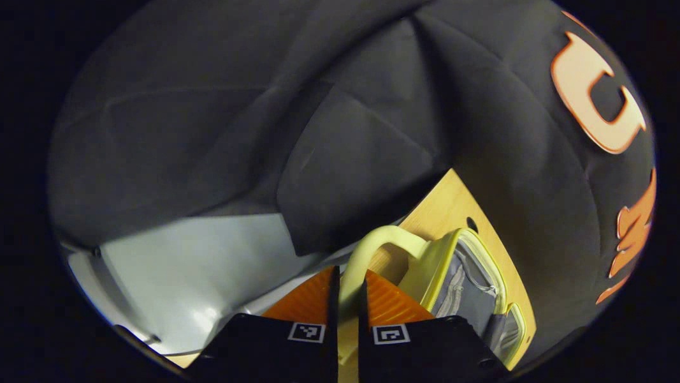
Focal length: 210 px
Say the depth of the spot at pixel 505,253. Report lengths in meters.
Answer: 0.449
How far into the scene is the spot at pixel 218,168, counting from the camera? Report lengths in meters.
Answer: 0.482
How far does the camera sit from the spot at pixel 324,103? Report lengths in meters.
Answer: 0.510
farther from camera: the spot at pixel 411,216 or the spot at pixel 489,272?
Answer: spot at pixel 411,216
